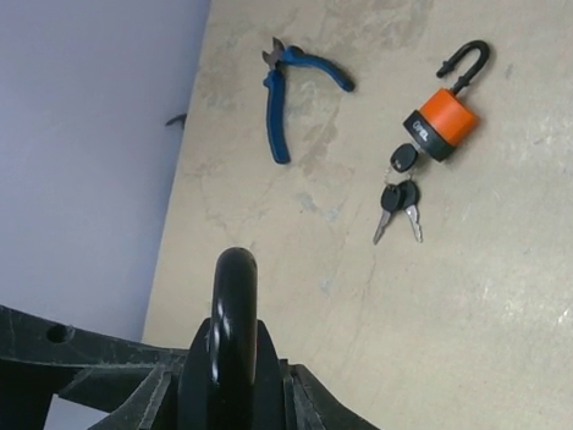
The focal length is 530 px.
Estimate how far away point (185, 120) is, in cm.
80.4
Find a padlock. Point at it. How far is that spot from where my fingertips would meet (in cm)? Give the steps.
Where the fingertips would meet: at (232, 356), depth: about 14.8 cm
Padlock: at (444, 121), depth: about 40.6 cm
Ahead = object depth - fingertip depth = 40.6 - 14.8 = 25.8 cm
Right of the fingertips: about 15.9 cm
Down from the fingertips: about -13.4 cm
Distance = sqrt(ahead^2 + right^2 + down^2) = sqrt(25.8^2 + 15.9^2 + (-13.4)^2) = 33.1 cm
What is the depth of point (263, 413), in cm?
10.9
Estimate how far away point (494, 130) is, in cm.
39.6
